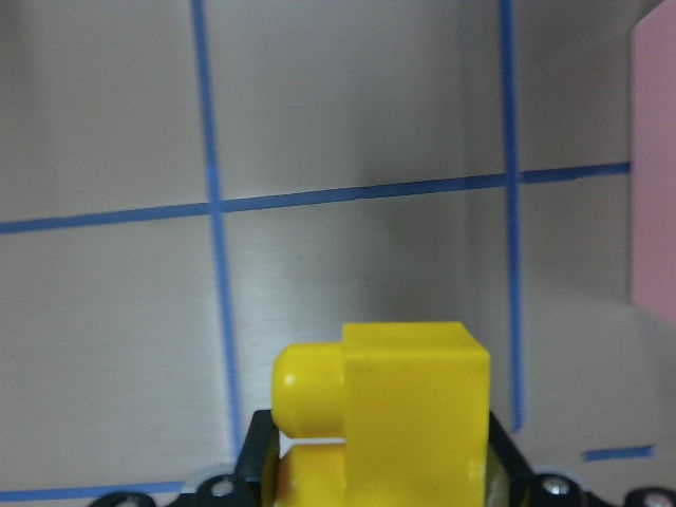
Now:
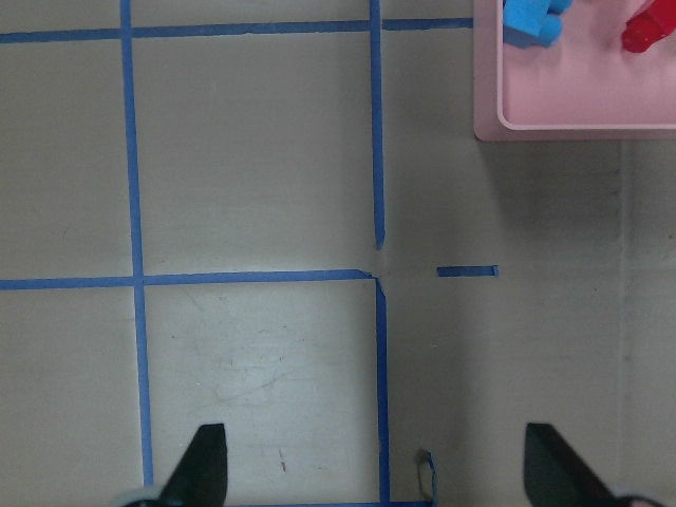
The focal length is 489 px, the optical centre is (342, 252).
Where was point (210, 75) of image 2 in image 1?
[317, 249]
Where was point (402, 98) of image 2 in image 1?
[546, 262]
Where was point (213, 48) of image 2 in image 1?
[319, 218]
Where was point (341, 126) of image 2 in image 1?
[474, 298]
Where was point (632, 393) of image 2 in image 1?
out of view
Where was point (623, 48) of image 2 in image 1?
out of view
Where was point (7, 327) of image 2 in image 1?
out of view
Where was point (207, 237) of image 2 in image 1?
hidden
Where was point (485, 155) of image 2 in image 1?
[645, 321]
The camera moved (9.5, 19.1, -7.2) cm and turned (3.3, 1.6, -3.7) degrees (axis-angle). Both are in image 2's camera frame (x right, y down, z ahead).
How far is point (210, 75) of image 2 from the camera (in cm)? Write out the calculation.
Same point in image 1: (317, 249)
Lens distortion: small
Without the rotation = (317, 249) rotated by (-3.3, -1.6, 3.7) degrees = (303, 275)
Disparity in y = 275 − 75 = 200 px
Pixels from centre = 275 − 252 = 23 px
Depth = (focal length × move down − pixels from centre × move ahead) ÷ disparity = (489 × 19.1 − 23 × (-7.2)) ÷ 200 = (9339.9 − (-165.6)) ÷ 200 = 9505.5 ÷ 200 = 47.5 cm
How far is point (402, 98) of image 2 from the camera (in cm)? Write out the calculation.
Same point in image 1: (546, 262)
Lens distortion: small
Without the rotation = (546, 262) rotated by (-3.3, -1.6, 3.7) degrees = (529, 303)
Disparity in y = 303 − 98 = 205 px
Pixels from centre = 303 − 252 = 51 px
Depth = (focal length × move down − pixels from centre × move ahead) ÷ disparity = (489 × 19.1 − 51 × (-7.2)) ÷ 205 = (9339.9 − (-367.2)) ÷ 205 = 9707.1 ÷ 205 = 47.4 cm
